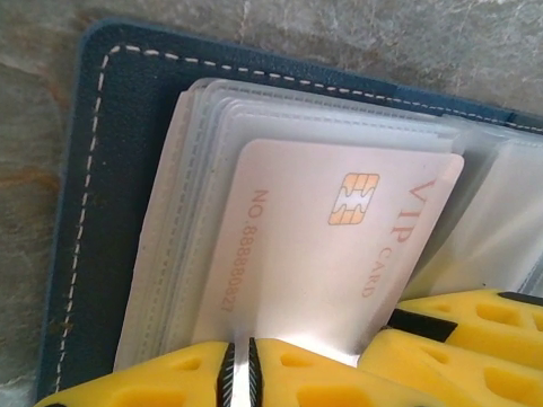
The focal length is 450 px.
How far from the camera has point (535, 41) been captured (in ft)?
0.364

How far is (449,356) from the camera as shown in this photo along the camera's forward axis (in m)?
0.100

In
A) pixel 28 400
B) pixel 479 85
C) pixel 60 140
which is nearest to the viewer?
pixel 60 140

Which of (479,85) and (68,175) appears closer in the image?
(68,175)

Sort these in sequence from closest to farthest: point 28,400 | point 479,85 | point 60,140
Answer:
1. point 60,140
2. point 28,400
3. point 479,85

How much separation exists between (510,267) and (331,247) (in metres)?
0.080

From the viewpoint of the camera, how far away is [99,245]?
2.94 inches

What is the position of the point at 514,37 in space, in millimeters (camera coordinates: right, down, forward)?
(56, -38, 106)

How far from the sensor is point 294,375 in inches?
2.89

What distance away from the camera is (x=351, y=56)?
8.5cm

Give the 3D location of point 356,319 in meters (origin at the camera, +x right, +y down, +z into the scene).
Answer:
(0.020, 0.028, 0.108)

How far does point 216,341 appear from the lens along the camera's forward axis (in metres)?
0.088

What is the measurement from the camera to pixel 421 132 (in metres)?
0.089

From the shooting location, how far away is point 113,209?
0.073 meters

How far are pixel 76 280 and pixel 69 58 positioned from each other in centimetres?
3.8

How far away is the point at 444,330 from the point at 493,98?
0.059m

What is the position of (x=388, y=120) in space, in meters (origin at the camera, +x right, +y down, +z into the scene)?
(0.022, -0.016, 0.084)

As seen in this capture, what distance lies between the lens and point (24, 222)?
0.068 m

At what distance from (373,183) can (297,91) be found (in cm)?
2.4

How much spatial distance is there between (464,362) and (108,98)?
8.9 cm

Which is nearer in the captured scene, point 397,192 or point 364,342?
point 397,192

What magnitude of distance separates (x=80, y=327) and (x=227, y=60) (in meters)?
0.056

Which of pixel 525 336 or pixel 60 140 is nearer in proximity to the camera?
pixel 60 140
